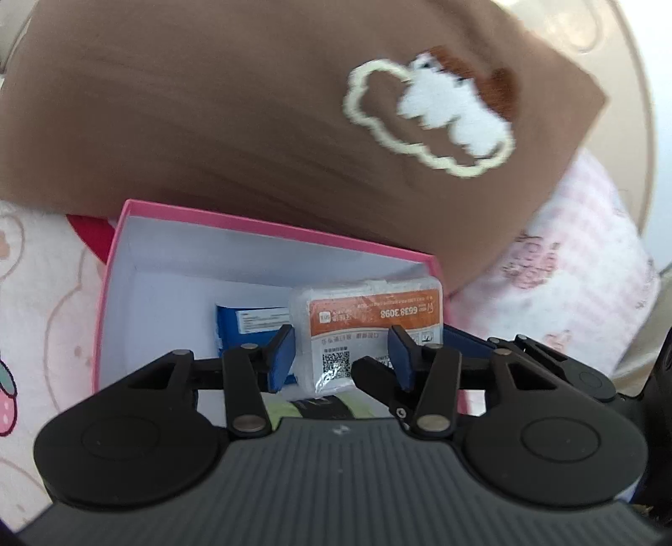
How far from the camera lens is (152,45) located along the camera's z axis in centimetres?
15.5

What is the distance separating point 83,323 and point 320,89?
0.28 meters

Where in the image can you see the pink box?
(260, 225)

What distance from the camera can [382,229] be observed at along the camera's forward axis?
302 mm

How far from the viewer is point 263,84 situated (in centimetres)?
19.6

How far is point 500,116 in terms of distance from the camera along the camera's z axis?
235 mm

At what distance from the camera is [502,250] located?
13.77 inches

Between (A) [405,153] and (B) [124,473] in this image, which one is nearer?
(B) [124,473]

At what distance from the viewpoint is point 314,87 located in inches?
8.09

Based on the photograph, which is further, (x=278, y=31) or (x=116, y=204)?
(x=116, y=204)

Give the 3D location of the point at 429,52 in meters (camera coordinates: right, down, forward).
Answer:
(0.071, -0.165, 0.201)

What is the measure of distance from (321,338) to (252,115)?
16.4 centimetres

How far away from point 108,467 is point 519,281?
16.41 inches

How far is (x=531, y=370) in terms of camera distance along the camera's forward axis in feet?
0.26

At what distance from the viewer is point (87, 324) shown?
207mm

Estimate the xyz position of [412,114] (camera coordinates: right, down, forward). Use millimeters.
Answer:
(58, -118, 227)

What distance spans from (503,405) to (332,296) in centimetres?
10.6

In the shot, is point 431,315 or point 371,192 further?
point 371,192
